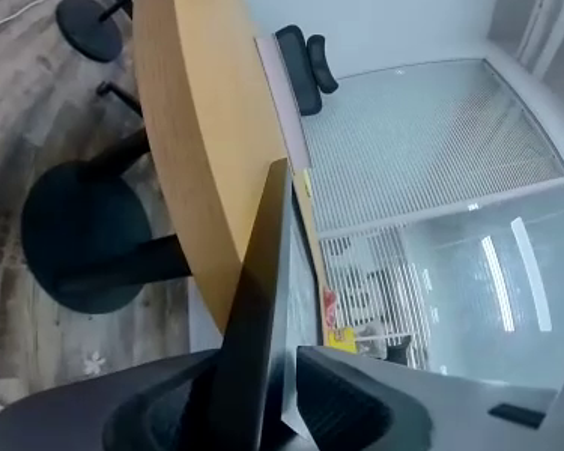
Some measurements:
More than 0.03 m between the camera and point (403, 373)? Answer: Yep
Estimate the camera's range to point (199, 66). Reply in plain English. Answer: Its depth is about 0.084 m.
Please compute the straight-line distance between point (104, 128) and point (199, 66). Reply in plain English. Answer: Around 1.081 m.
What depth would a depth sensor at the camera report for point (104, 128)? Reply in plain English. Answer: 0.790 m.
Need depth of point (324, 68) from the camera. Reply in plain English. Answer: 1.195 m.
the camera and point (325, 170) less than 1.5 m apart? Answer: Yep
